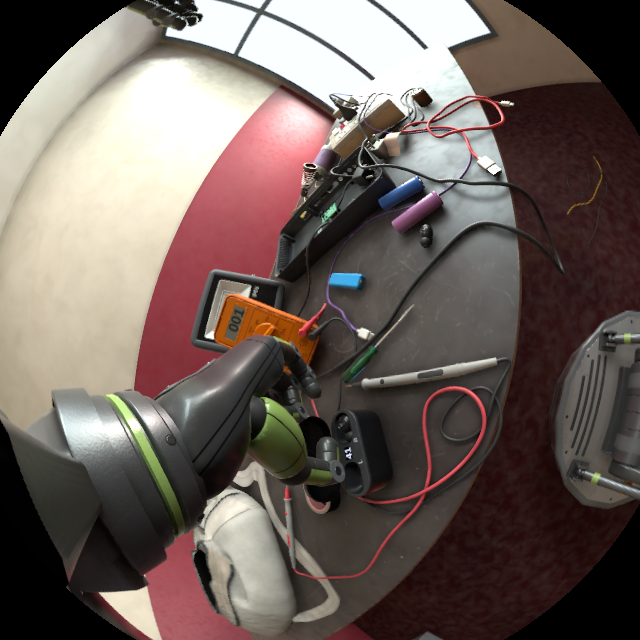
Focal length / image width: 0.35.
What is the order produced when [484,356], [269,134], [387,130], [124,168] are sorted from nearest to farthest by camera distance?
[484,356]
[387,130]
[124,168]
[269,134]

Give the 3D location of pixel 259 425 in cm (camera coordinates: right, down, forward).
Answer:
(-2.6, 4.5, 8.6)

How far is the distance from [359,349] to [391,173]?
0.273 meters

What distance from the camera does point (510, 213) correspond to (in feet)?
0.435

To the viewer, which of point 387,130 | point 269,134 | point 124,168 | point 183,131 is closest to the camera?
point 387,130

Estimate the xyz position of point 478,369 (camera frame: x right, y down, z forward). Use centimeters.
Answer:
(11.7, 3.6, 13.2)

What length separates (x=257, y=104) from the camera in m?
1.146

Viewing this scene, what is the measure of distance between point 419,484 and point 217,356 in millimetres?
1310

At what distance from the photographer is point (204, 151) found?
1031mm

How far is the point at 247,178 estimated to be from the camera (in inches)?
48.17

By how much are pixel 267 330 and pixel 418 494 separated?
0.244 meters

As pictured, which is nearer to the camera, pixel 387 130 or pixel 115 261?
pixel 387 130

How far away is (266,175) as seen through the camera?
1294 mm

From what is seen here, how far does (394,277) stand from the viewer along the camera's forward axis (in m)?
0.233

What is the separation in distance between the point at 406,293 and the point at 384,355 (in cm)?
6.6

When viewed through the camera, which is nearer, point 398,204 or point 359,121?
point 398,204

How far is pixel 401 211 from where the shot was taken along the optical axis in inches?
9.78

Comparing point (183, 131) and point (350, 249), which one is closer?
point (350, 249)

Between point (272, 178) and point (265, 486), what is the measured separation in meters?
1.657

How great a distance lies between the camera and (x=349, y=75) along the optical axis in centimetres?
101.3

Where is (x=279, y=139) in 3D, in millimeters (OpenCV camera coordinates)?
(-312, -1391, 1300)

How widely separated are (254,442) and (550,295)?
1.009m

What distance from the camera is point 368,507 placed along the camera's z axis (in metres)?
0.164
